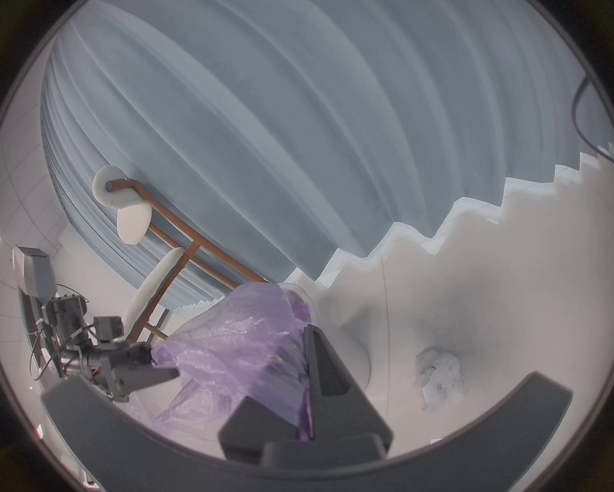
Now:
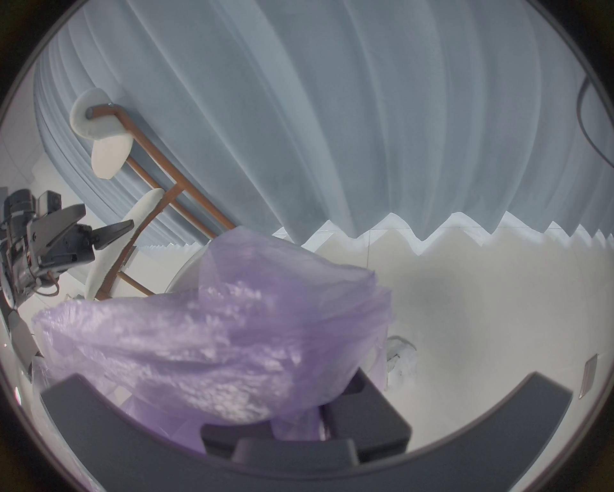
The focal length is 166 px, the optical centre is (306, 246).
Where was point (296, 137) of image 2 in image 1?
[284, 180]
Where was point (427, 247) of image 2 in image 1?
[442, 243]
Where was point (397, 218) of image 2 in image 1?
[403, 226]
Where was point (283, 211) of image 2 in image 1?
[290, 249]
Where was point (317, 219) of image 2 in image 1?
[326, 250]
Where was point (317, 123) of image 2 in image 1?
[292, 162]
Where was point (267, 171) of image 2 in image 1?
[267, 215]
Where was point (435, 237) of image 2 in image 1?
[445, 231]
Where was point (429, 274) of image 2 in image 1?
[450, 270]
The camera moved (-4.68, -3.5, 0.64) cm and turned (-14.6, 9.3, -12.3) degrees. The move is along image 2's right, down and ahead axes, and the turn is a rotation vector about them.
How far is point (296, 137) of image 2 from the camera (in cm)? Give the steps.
Same point in image 1: (284, 180)
Lens distortion: too large to triangulate
Depth ≈ 33.3 cm
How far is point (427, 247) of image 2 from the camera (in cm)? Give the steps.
Same point in image 1: (442, 243)
Lens distortion: too large to triangulate
Depth ≈ 40.8 cm
